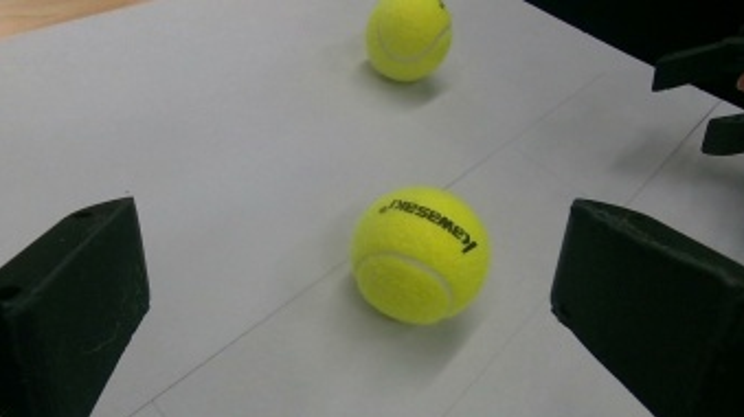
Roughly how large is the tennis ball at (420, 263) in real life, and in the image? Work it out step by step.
True size ≈ 6.3 cm
Endpoints: (420, 187), (420, 323)
Size in the image = 323 − 187 = 136 px
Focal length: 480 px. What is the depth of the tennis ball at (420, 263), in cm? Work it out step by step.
Distance from the camera = focal length × true size ÷ size in the image = 480 × 6.3 ÷ 136 = 22.2 cm
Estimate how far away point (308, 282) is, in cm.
24.9
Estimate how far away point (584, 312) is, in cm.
8.8
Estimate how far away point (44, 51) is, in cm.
34.0
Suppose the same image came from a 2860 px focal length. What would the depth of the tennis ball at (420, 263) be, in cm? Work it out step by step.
Distance from the camera = focal length × true size ÷ size in the image = 2860 × 6.3 ÷ 136 = 132.5 cm
